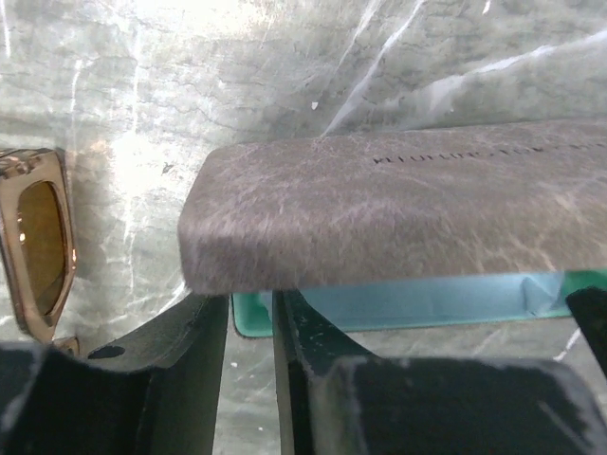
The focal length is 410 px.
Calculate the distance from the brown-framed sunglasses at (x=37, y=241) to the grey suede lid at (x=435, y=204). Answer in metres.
~0.134 metres

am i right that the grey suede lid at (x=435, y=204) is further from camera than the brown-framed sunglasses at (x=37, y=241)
no

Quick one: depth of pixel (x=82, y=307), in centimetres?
~17.9 centimetres

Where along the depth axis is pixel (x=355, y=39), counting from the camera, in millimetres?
~148 millimetres

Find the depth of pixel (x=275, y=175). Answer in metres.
~0.104 metres

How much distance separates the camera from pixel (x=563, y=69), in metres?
~0.158 metres

